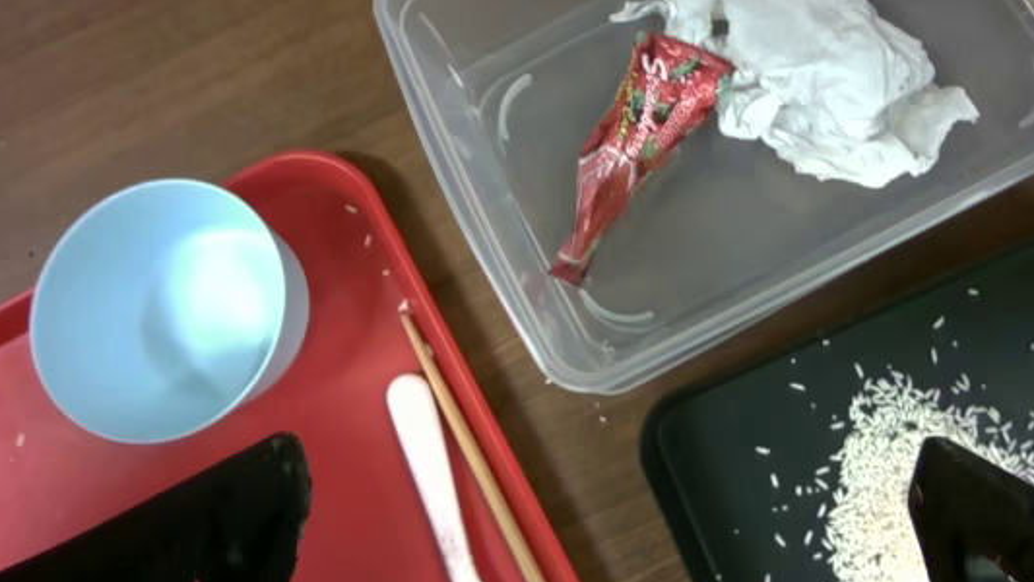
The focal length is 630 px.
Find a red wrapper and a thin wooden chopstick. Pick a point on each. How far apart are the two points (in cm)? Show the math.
Red wrapper: pixel (678, 72), depth ~ 31.7 cm
Thin wooden chopstick: pixel (466, 441), depth ~ 30.4 cm
Gap across the image ~ 20.9 cm
Depth gap = 31.7 - 30.4 = 1.3 cm
Straight-line distance = sqrt(gap across the image**2 + depth gap**2) = sqrt(20.9**2 + 1.3**2) = 20.9 cm
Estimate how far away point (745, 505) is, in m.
0.300
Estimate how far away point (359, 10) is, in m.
0.361
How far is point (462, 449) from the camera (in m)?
0.307
